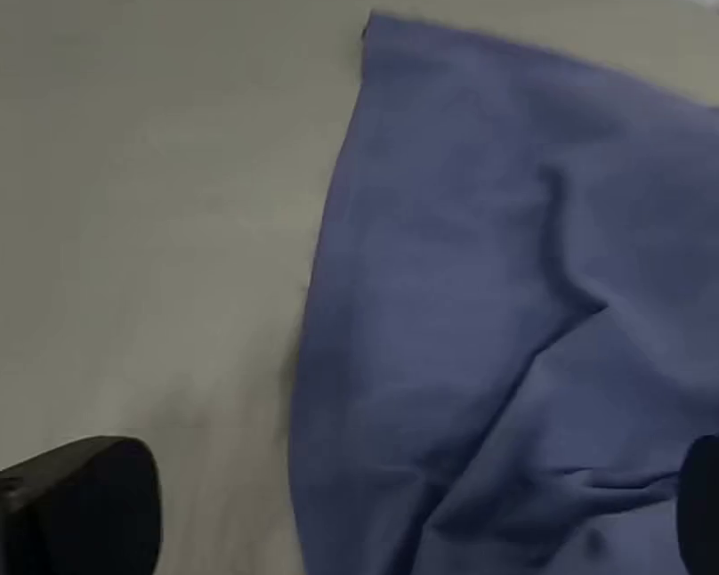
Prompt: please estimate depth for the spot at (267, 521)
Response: 0.170 m.

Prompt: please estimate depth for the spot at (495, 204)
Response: 0.270 m.

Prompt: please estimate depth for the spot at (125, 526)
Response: 0.081 m.

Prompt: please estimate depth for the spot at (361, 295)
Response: 0.229 m.

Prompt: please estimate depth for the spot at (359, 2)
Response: 0.404 m.

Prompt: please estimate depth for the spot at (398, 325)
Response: 0.222 m.

